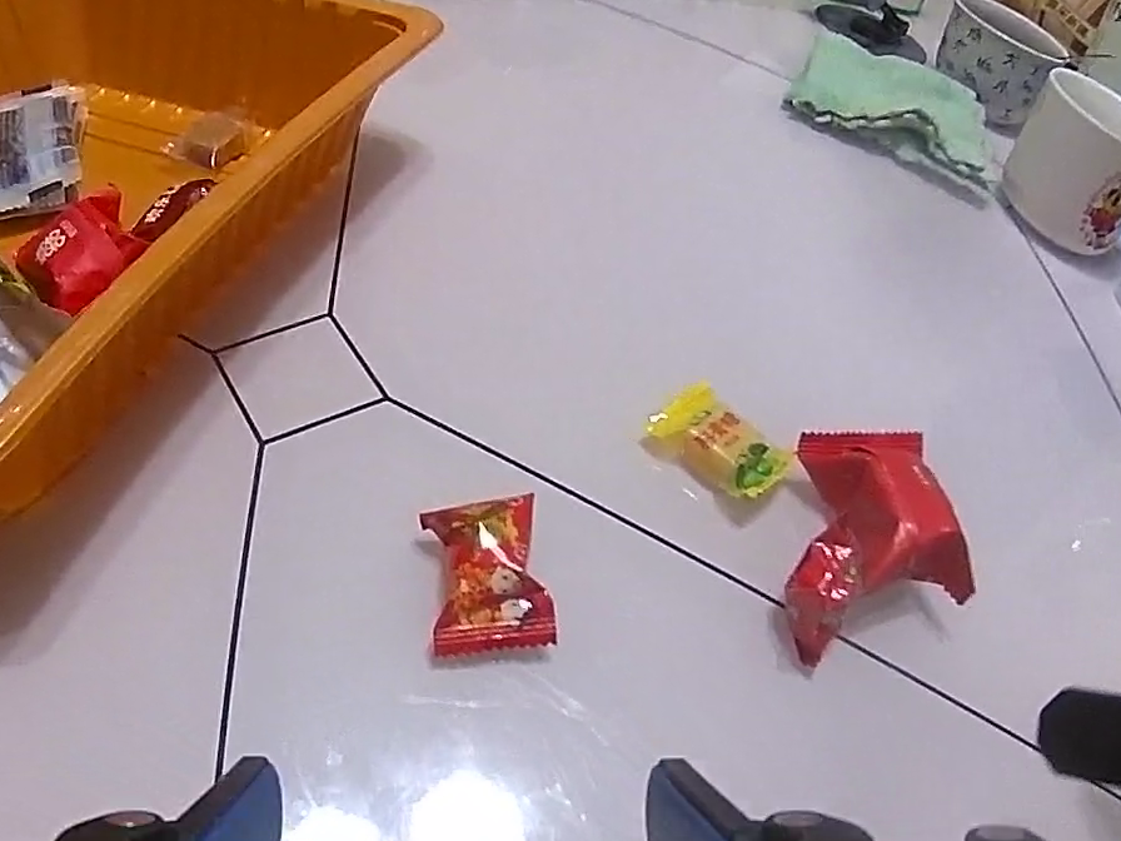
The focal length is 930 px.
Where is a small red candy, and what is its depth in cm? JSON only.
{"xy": [491, 575], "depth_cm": 24.9}
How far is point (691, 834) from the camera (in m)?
0.115
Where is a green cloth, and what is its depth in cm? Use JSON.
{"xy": [891, 101], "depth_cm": 44.4}
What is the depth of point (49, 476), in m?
0.261
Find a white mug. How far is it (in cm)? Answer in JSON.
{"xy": [1084, 157], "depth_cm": 37.9}
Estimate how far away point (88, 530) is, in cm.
26.4
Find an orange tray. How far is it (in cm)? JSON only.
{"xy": [289, 25], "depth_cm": 34.6}
